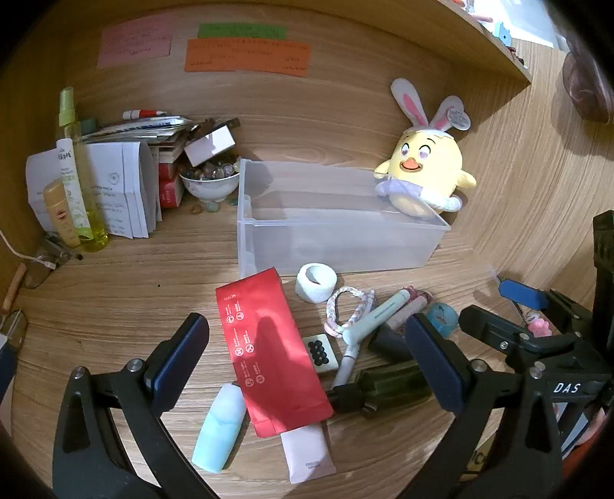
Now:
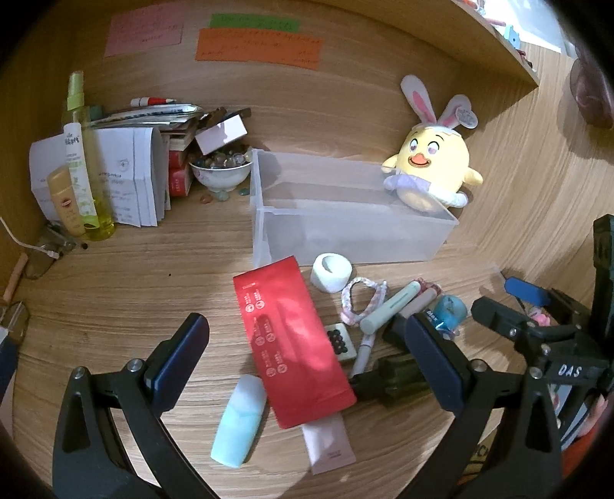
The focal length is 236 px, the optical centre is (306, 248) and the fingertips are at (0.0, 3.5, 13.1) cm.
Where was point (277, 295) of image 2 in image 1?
[257, 307]
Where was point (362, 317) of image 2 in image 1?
[345, 327]
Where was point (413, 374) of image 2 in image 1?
[393, 387]
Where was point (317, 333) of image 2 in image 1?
[296, 345]
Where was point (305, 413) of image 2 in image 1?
[282, 423]
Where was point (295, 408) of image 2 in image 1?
[272, 418]
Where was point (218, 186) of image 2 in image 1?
[207, 197]
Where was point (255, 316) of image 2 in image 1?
[234, 328]
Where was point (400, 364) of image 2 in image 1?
[381, 377]
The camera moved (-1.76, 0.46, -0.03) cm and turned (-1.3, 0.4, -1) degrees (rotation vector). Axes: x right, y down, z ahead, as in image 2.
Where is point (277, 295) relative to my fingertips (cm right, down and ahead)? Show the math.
Match in image 1: (257, 307)
Lens distortion: too large to triangulate
Estimated depth ≈ 17.3 cm
Right of the camera = (x - centre x) × depth / focal length = (277 - 306) × 17.3 / 236 = -2.1 cm
Down from the camera = (y - centre y) × depth / focal length = (295 - 248) × 17.3 / 236 = 3.4 cm
Offset = (right, down, depth) - fingertips = (-2.1, 3.4, 17.3) - (0.0, 3.5, 13.1) = (-2.1, -0.1, 4.2) cm
Between the fingers? no
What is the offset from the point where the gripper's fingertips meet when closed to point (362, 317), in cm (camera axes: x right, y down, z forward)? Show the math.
Match in image 1: (345, 327)
Lens distortion: small
Corrected for the turn = (345, 327) rotated by (1.3, -0.4, 1) degrees = (342, 322)
Parallax in x = 342 - 362 = -20 px
Pixels from centre = 342 - 306 = 36 px
Depth = (focal length × move right - pixels from centre × move ahead) / parallax = (236 × (-1.76) - 36 × (-0.03)) / (-20) = (-415.36 - (-1.08)) / (-20) = -414.28 / (-20) = 20.7 cm
Right of the camera ≈ 5.1 cm
Down from the camera ≈ 6.3 cm
Offset = (right, down, depth) - fingertips = (5.1, 6.3, 20.7) - (0.0, 3.5, 13.1) = (5.1, 2.8, 7.6) cm
Between the fingers? no
